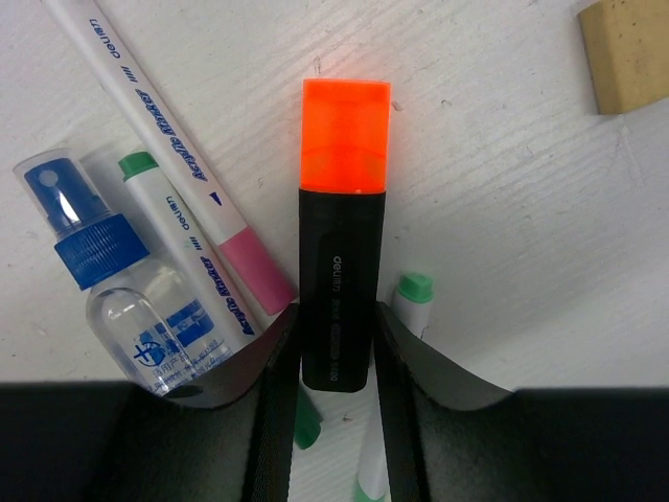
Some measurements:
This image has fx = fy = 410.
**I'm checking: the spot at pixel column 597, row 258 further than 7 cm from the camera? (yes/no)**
yes

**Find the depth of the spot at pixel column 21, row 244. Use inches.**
approx. 5.8 in

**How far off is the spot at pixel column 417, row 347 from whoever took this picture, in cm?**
approx. 10.1 cm

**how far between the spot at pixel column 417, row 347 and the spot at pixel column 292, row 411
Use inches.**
approx. 1.3 in

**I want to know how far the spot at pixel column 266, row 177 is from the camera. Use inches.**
approx. 5.4 in

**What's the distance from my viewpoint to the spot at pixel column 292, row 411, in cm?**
approx. 9.9 cm

